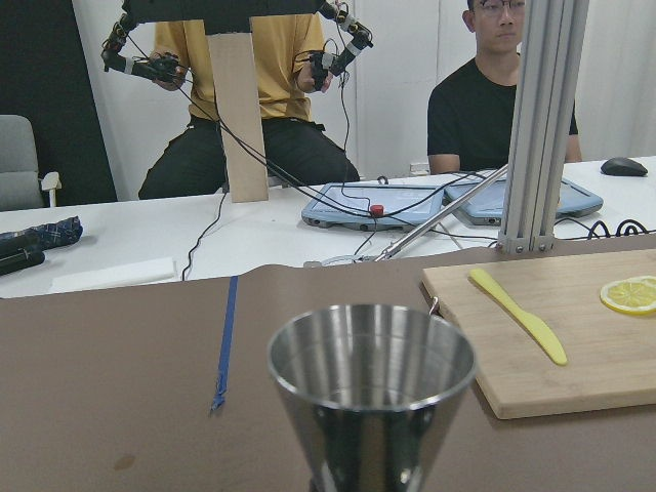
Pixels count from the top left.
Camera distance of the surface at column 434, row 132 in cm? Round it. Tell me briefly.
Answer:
151cm or so.
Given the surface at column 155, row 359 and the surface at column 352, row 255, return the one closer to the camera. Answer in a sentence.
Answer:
The closer one is the surface at column 155, row 359.
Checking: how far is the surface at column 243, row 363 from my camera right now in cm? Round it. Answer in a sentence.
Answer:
It's roughly 47cm from the lens.
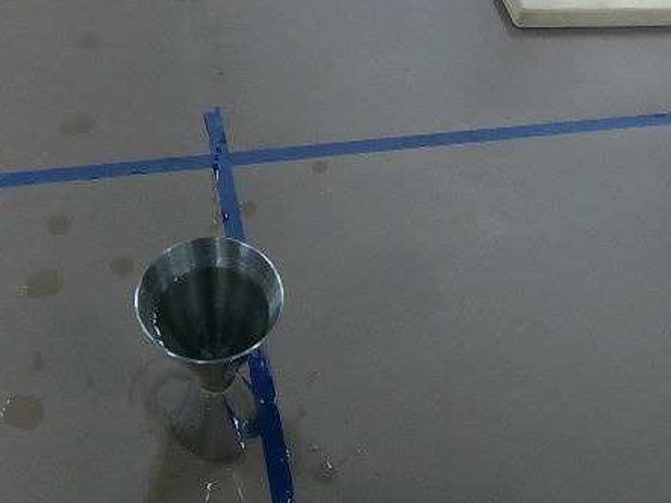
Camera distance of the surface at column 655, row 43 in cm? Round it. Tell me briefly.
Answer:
53cm or so.
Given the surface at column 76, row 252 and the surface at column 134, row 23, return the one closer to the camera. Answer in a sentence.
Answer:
The closer one is the surface at column 76, row 252.
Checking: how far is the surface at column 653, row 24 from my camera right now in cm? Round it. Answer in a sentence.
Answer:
It's roughly 54cm from the lens.
